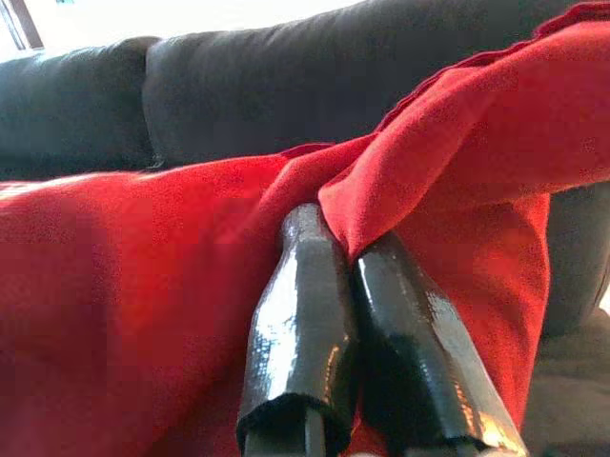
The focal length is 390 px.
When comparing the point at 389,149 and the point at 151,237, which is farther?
the point at 151,237

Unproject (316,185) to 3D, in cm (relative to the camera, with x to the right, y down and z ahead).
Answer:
(0.3, -1.0, 9.9)

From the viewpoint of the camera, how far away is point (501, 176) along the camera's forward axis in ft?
0.287

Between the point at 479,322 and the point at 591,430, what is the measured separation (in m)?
0.342

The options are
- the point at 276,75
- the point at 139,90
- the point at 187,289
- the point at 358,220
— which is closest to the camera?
the point at 358,220

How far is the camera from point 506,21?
35.4cm

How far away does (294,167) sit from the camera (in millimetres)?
100

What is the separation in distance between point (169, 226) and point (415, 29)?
38.6 centimetres

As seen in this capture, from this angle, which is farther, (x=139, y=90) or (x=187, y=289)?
(x=139, y=90)

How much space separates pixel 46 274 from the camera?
83 millimetres

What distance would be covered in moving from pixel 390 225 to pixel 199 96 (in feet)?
1.749

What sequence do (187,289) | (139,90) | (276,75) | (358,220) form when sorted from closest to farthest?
1. (358,220)
2. (187,289)
3. (276,75)
4. (139,90)

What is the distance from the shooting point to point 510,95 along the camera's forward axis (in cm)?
7.0

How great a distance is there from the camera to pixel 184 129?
57.8 centimetres

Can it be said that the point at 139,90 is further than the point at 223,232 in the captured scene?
Yes

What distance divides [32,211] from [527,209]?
12.7 centimetres

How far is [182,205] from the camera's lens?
0.098 meters

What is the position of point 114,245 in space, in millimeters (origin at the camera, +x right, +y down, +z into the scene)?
(-43, 5, 86)

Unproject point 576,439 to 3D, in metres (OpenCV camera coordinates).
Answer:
(0.230, 0.184, 0.324)

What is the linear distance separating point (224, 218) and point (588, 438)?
0.392 meters

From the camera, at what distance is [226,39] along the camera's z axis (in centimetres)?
52.1

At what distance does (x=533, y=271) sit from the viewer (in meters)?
0.113

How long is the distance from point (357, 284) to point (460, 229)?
0.160ft
